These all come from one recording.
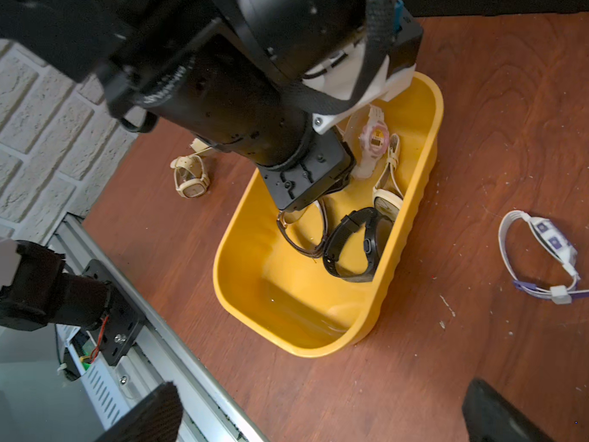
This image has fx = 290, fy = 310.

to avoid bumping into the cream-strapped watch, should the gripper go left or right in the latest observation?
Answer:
Left
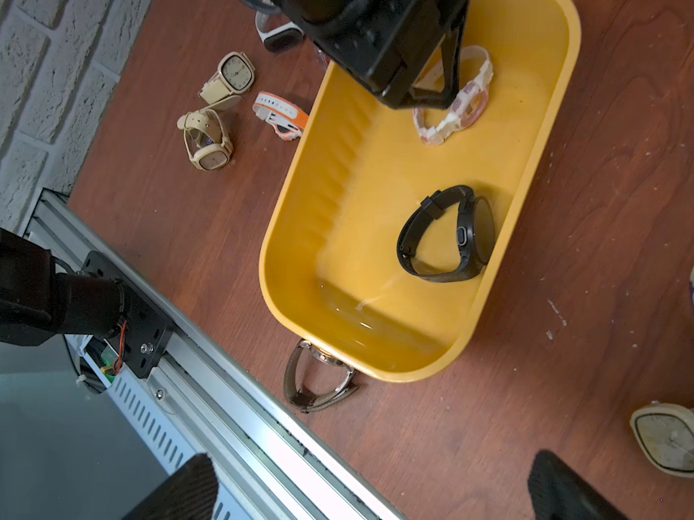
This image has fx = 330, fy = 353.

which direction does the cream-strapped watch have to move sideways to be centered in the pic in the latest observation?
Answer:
Right
